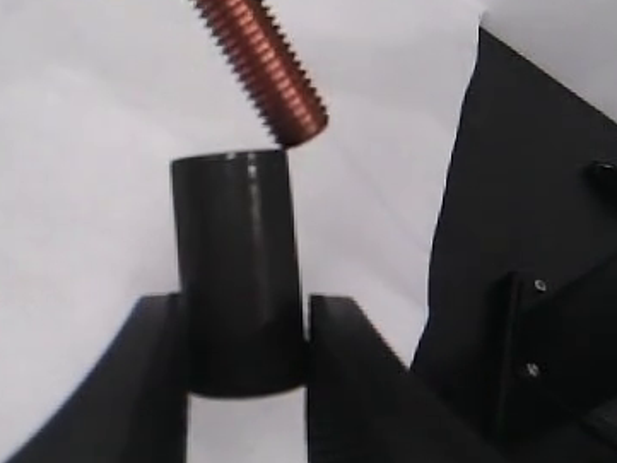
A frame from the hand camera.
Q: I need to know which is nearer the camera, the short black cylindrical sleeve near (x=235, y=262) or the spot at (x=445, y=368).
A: The short black cylindrical sleeve near (x=235, y=262) is nearer.
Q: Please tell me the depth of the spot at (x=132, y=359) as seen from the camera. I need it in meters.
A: It's 0.096m away.
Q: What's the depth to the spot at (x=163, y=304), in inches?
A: The camera is 4.4in from the spot at (x=163, y=304).
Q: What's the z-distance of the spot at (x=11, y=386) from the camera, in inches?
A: The spot at (x=11, y=386) sits about 14.3in away.
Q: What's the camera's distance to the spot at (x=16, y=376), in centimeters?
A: It's 36.6cm away.
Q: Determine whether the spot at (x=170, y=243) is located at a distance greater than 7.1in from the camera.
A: yes
